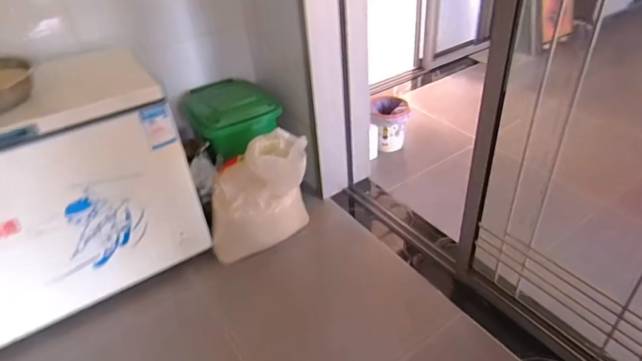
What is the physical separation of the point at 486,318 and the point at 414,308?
13.03 inches

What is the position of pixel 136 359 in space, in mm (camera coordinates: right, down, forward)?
(-696, 678, 1704)

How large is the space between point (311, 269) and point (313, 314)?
0.196 meters

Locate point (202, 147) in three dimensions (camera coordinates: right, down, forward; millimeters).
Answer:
(-573, -163, 2147)

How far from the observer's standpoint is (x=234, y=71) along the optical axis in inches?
99.94

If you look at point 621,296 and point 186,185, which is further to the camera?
point 186,185

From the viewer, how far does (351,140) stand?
2.360m

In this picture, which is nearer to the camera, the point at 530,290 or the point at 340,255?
the point at 530,290

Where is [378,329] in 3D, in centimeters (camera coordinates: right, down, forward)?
(24.6, 62.6, 182.5)

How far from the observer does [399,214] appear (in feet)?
8.112

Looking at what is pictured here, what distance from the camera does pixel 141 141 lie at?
5.509 feet

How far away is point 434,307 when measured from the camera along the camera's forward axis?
1.806 metres

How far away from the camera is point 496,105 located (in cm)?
138.2

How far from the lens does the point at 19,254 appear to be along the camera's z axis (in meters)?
1.653

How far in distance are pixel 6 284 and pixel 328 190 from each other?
1.440 m

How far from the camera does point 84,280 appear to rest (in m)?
1.817

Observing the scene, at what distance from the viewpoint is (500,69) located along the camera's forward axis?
4.297ft

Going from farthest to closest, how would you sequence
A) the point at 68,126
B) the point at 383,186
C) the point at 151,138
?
the point at 383,186
the point at 151,138
the point at 68,126

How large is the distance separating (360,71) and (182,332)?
1.427 metres

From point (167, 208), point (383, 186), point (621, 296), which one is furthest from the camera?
point (383, 186)

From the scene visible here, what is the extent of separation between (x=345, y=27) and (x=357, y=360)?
147.4 centimetres

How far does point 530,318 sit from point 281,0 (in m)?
1.842
